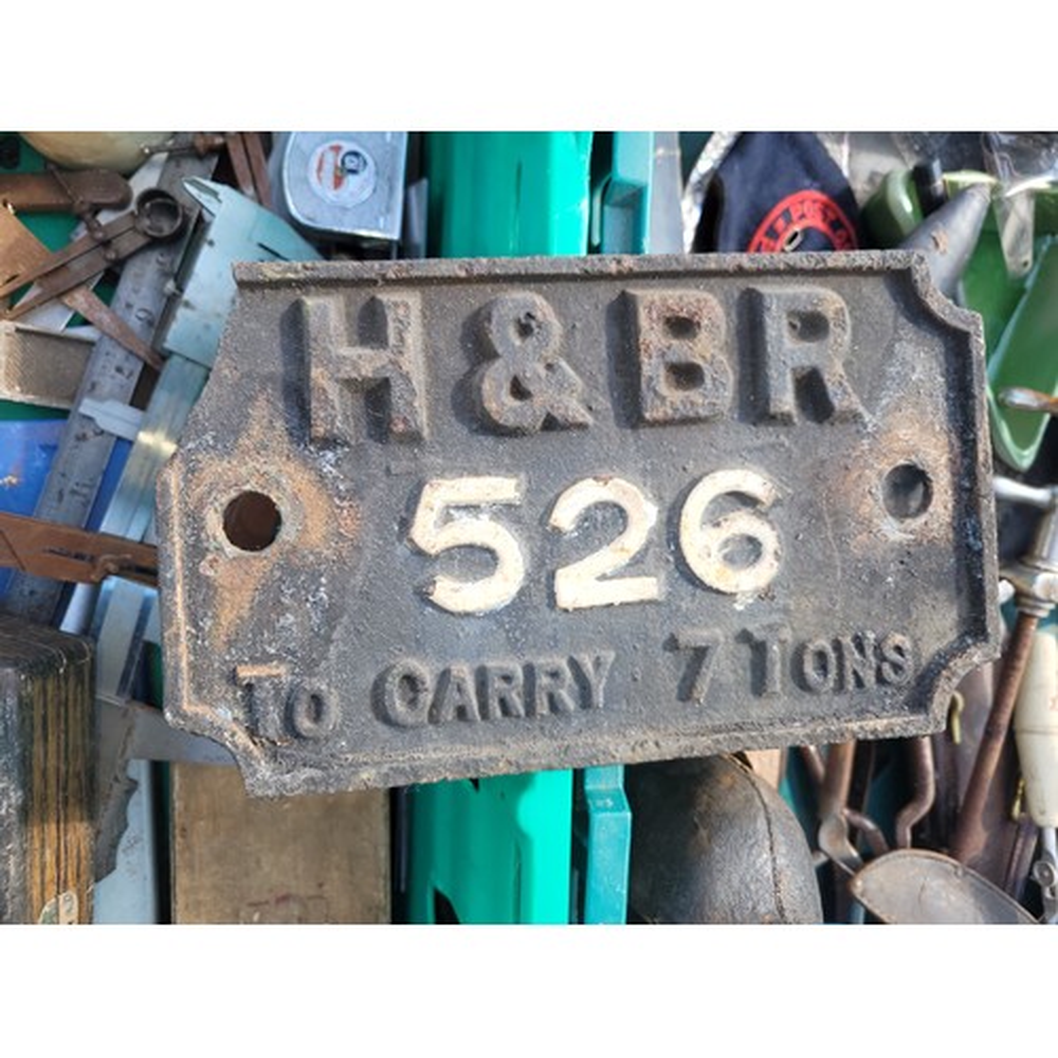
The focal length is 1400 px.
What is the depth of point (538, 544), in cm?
42.9
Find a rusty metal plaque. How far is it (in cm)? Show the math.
Pixel: (578, 515)
Edges: (166, 553), (984, 477)
Size in pixels = √((984 − 166)² + (553 − 477)²) = 822 px
Actual size ≈ 25.3 cm
Depth = focal length × actual size / size in pixels = 1400 × 25.3 / 822 = 43.1 cm
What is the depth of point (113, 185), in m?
0.599
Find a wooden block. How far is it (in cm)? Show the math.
Pixel: (276, 853)
Edges: (174, 838), (388, 870)
Size in pixels = √((388 − 174)² + (870 − 838)²) = 216 px
Actual size ≈ 8.9 cm
Depth = focal length × actual size / size in pixels = 1400 × 8.9 / 216 = 57.7 cm
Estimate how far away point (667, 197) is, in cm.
57.9
